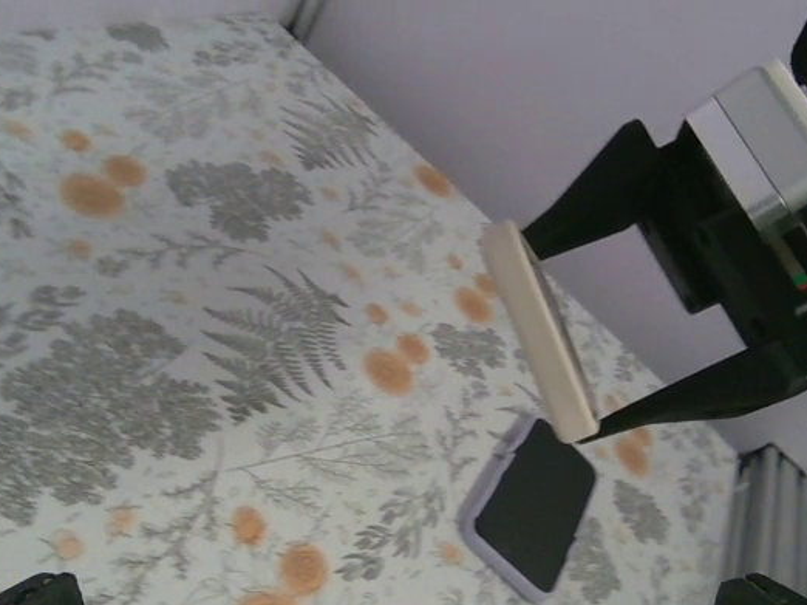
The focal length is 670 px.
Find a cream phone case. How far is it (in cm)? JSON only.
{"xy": [509, 259], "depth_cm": 21.6}
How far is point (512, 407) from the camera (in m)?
0.553
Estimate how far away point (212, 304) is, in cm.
45.2
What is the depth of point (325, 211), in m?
0.578
